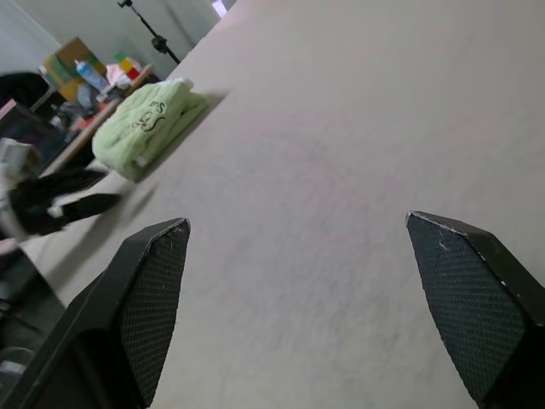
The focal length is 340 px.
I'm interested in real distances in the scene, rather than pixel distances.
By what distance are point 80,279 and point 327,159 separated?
294 millimetres

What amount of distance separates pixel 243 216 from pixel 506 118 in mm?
172

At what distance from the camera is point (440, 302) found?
8.5 centimetres

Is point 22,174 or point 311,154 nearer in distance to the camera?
point 311,154

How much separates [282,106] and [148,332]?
28.6 centimetres

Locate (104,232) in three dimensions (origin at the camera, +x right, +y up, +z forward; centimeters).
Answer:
(-19.7, -3.4, 39.7)

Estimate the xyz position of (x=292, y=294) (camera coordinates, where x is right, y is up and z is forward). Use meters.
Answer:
(0.013, -0.050, 0.184)

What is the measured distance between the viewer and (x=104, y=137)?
0.469 metres

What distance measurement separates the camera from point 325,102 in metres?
0.285

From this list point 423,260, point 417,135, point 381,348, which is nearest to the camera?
point 423,260

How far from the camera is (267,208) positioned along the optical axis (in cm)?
24.1

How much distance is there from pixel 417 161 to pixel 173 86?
354mm

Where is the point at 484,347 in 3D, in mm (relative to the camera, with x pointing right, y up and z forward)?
(44, -29, 67)

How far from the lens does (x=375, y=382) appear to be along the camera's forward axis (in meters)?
0.133

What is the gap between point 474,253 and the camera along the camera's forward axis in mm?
71

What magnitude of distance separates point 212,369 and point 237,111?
0.285 metres

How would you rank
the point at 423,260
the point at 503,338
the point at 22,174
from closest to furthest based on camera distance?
the point at 503,338 < the point at 423,260 < the point at 22,174

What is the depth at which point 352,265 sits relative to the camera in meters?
0.172

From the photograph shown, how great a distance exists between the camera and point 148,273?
71 millimetres

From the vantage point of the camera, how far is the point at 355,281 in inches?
6.49

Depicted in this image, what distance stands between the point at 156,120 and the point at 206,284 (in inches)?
11.36

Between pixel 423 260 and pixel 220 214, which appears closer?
pixel 423 260

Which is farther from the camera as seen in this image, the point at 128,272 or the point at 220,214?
the point at 220,214
